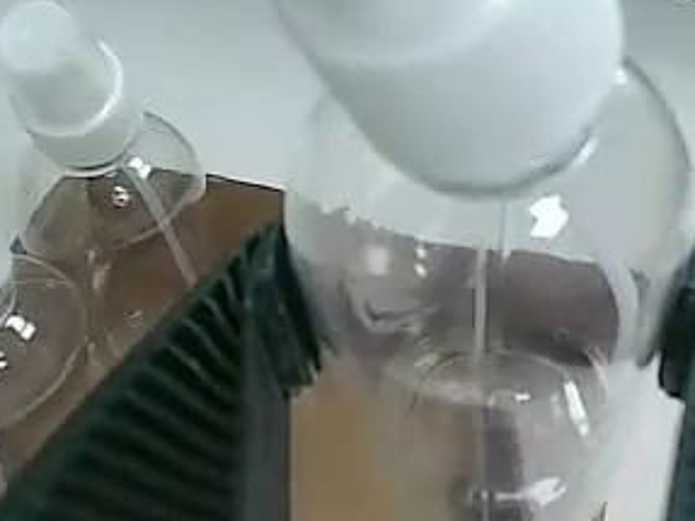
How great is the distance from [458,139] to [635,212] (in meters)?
0.030

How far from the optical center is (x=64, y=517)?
0.094 meters

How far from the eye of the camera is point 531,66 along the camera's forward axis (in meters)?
0.082

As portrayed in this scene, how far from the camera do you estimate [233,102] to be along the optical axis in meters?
0.402

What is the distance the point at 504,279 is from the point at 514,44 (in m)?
0.038

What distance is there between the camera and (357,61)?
3.11 inches

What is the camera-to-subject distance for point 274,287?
12.4cm

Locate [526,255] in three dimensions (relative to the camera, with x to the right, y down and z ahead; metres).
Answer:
(0.018, 0.000, 0.109)

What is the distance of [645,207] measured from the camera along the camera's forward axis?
10.9 centimetres

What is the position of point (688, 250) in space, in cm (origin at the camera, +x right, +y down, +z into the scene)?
(3.8, -0.1, 11.8)

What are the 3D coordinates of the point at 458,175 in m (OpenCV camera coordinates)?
(0.009, -0.007, 0.093)

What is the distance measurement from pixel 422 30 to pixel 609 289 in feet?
0.156

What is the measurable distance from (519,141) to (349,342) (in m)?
0.045

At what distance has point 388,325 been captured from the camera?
4.77 inches

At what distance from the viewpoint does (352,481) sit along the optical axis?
0.304 metres

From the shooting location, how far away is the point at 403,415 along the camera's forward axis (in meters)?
0.131

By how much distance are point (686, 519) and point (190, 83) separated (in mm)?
340
